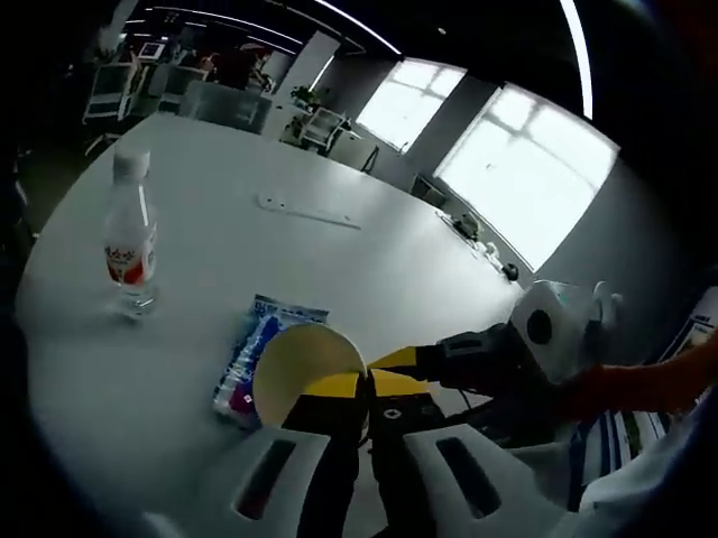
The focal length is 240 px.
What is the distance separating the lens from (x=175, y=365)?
0.162 m

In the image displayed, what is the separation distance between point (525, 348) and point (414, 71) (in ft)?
15.264

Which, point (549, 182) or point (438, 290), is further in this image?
point (549, 182)

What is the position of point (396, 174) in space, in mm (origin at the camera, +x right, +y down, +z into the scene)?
(225, -689, 1655)

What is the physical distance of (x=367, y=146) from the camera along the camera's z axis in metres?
3.342

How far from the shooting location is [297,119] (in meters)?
2.949

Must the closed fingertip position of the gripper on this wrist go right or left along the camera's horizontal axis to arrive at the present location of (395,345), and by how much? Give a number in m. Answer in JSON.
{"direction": "right", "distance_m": 0.050}

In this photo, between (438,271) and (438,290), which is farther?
(438,271)

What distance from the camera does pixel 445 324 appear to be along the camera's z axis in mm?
513

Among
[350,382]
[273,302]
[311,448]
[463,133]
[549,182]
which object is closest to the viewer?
[311,448]

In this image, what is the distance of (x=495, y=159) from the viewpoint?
226.7cm

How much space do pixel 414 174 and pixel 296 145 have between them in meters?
1.937

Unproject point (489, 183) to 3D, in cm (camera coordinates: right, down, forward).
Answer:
(141.8, -96.5, 233.9)

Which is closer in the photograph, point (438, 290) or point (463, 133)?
point (438, 290)

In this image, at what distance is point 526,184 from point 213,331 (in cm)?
279.4

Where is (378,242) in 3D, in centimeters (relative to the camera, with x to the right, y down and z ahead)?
(3.3, -6.7, 64.0)

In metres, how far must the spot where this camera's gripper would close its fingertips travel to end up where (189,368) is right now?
0.187

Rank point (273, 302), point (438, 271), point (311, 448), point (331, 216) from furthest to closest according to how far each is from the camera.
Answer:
1. point (438, 271)
2. point (331, 216)
3. point (273, 302)
4. point (311, 448)

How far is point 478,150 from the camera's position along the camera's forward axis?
7.912ft

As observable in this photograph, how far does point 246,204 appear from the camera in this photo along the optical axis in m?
0.427

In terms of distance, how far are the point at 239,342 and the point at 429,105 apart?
12.586 ft

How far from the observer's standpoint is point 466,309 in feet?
2.105

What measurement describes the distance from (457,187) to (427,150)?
0.674m

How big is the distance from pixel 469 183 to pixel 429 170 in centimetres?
56.1

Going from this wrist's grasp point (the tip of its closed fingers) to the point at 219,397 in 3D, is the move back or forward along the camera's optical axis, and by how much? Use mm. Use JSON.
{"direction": "forward", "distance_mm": 36}

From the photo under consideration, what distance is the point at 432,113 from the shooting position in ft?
9.404

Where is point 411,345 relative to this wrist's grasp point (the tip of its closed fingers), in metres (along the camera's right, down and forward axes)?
(0.081, 0.087, 0.270)
